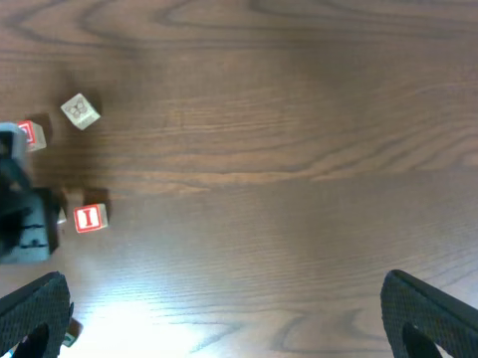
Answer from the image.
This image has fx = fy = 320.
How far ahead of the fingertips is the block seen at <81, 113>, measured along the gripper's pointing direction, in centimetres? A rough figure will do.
32cm in the pointing direction.
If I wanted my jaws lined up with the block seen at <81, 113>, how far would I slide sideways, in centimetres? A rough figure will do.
For the block seen at <81, 113>: 18cm left.
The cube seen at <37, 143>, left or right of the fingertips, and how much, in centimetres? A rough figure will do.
Looks like 23cm left.
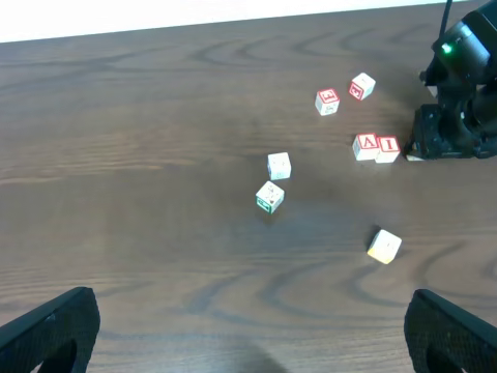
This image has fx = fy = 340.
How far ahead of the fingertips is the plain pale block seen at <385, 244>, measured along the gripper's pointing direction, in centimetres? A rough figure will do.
30cm in the pointing direction.
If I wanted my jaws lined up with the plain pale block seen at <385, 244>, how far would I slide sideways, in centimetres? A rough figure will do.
For the plain pale block seen at <385, 244>: 18cm right.
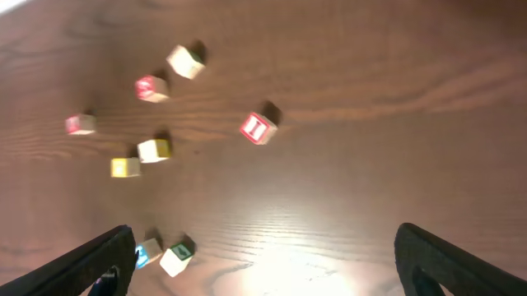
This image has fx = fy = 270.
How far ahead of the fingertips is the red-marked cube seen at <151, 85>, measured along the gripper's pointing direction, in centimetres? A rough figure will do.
33cm in the pointing direction.
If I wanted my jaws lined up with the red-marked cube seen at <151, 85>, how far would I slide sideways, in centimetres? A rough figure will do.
For the red-marked cube seen at <151, 85>: 17cm left.
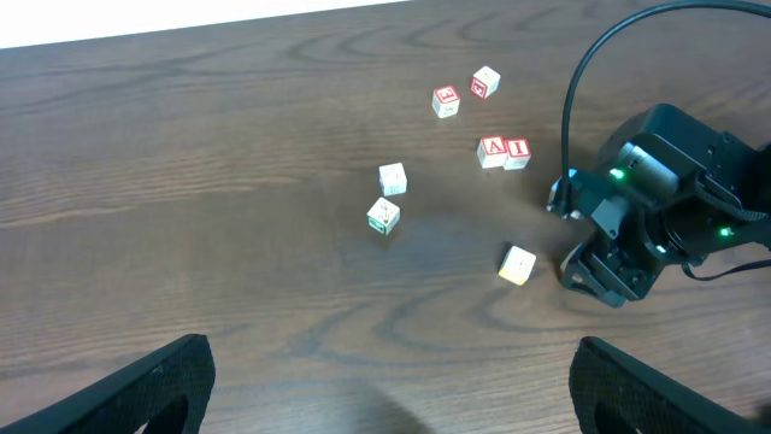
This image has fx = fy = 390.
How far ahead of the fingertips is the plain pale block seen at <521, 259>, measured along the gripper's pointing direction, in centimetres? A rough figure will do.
32cm in the pointing direction.
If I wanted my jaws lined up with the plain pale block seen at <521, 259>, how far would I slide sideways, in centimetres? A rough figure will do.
For the plain pale block seen at <521, 259>: 15cm right.
